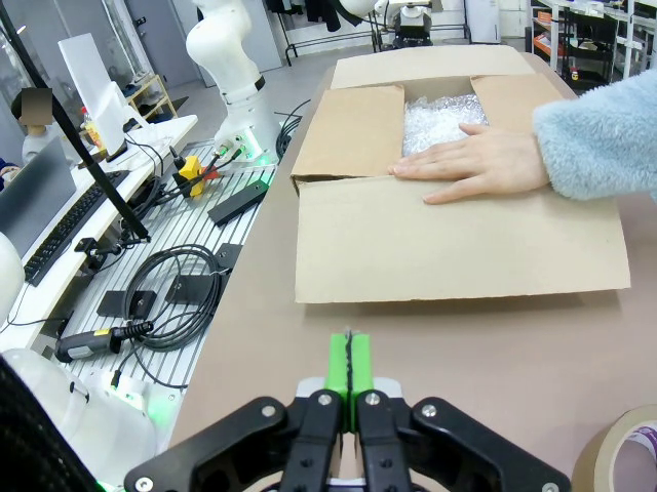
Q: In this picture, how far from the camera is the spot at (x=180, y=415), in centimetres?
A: 33.9 centimetres.
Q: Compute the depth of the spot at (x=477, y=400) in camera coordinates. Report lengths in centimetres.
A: 28.8 centimetres.
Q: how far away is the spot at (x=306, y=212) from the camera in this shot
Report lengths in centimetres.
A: 36.7 centimetres.
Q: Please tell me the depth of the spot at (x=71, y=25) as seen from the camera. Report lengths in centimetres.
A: 214.4 centimetres.
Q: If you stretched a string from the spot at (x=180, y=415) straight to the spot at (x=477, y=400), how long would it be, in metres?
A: 0.295 metres.
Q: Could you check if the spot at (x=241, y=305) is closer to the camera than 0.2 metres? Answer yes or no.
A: No.
